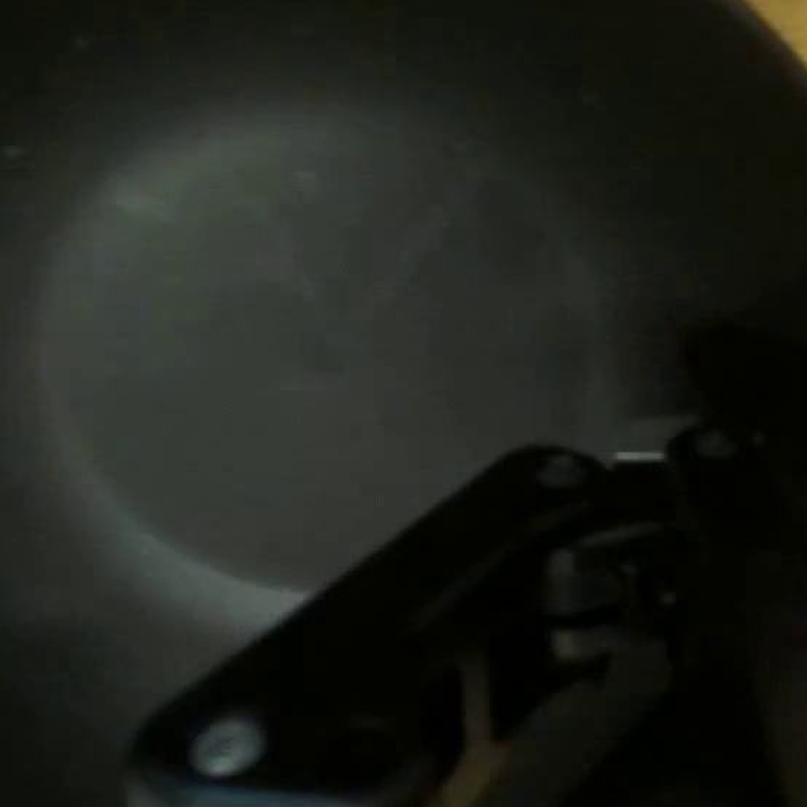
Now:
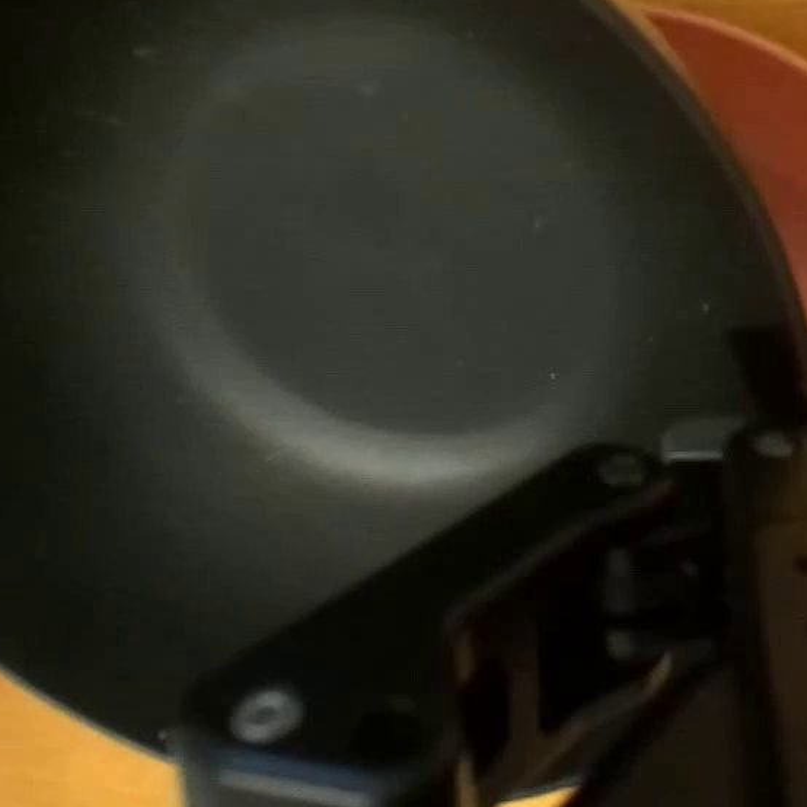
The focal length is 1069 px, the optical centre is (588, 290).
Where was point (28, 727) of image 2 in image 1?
out of view
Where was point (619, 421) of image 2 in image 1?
moved
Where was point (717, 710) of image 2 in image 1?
on the gripper
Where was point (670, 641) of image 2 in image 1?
on the gripper
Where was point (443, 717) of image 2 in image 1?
on the gripper
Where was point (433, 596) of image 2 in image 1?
on the gripper
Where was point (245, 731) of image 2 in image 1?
on the gripper
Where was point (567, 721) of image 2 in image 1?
on the gripper
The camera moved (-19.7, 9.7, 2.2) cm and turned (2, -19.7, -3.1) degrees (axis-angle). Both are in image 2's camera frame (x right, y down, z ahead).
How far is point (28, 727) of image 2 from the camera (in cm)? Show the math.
Same point in image 1: out of view, so can't triangulate
Depth ≈ 49.9 cm
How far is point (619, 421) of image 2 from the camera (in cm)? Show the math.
Same point in image 1: it moved, so can't triangulate
Depth ≈ 21.5 cm
